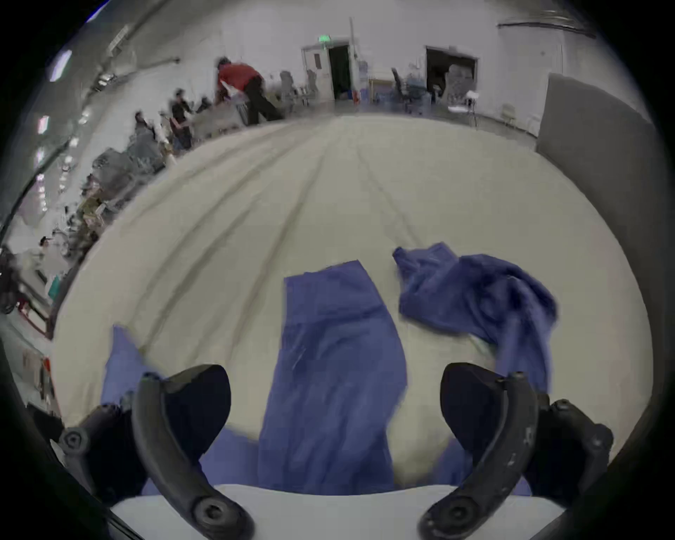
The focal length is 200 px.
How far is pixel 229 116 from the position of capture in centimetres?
308.6

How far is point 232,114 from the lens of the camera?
3.08 metres

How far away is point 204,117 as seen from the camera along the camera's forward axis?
10.250 ft
